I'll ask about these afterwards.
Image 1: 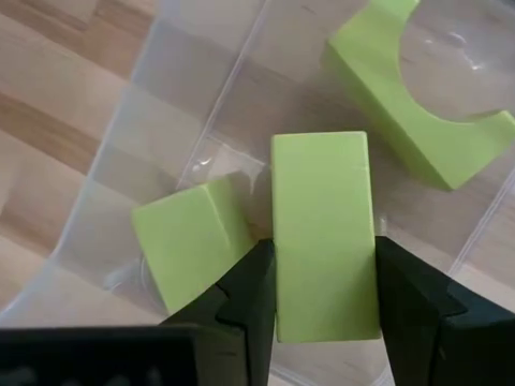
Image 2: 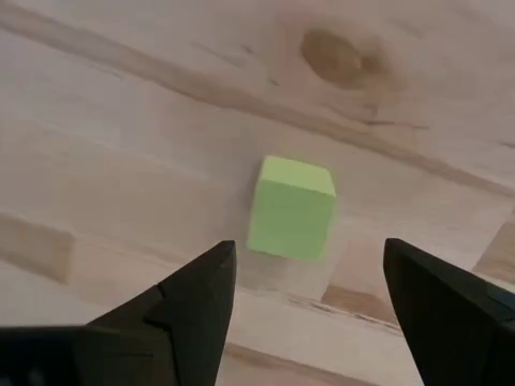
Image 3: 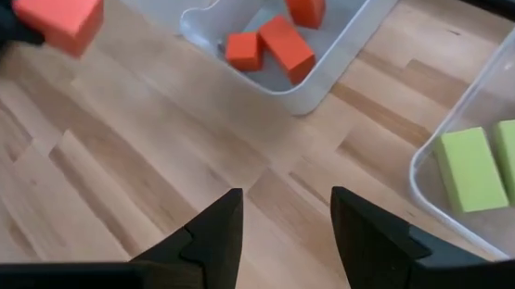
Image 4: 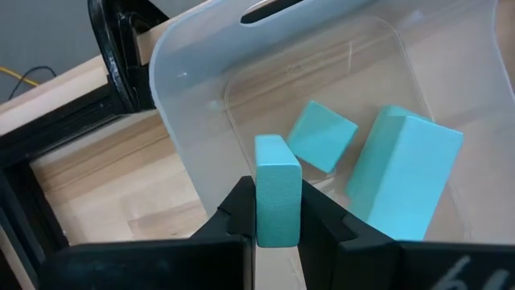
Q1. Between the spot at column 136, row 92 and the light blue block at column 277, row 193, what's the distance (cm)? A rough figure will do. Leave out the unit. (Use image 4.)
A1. 12

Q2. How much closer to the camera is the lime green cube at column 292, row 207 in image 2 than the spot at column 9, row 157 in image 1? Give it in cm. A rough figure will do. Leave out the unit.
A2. 4

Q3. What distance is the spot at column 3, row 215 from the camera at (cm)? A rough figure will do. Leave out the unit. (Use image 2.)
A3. 18

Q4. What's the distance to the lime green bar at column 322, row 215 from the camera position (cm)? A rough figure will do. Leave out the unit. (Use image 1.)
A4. 10

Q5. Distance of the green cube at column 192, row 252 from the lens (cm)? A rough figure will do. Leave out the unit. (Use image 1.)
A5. 12

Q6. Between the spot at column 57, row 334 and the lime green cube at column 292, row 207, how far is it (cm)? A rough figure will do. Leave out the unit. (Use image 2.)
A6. 10

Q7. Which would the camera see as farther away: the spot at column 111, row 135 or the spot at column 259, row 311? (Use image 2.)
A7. spot at column 259, row 311

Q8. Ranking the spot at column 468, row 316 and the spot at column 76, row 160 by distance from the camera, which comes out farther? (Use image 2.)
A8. spot at column 76, row 160

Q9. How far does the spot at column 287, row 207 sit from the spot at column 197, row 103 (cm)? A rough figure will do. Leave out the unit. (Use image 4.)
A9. 11

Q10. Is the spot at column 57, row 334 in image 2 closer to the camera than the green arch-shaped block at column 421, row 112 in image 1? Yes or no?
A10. Yes.

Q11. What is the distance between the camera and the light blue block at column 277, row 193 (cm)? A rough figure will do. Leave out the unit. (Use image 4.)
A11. 9

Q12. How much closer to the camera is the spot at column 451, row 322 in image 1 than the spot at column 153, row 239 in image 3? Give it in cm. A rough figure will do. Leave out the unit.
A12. 27

